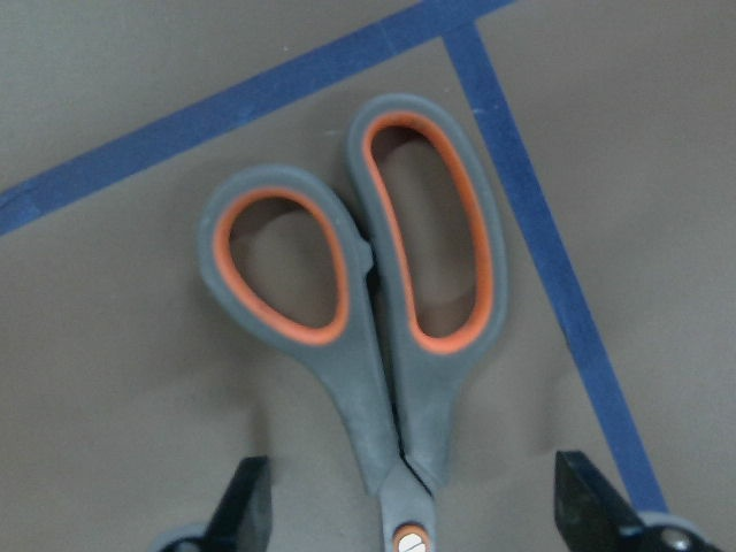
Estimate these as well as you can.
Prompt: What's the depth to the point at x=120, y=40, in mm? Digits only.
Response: 135

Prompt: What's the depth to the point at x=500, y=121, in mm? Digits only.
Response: 146

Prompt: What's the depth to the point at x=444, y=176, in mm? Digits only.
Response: 146

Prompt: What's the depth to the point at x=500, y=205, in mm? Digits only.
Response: 149

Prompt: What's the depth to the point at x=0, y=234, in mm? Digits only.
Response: 137

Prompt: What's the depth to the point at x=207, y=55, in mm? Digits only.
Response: 137

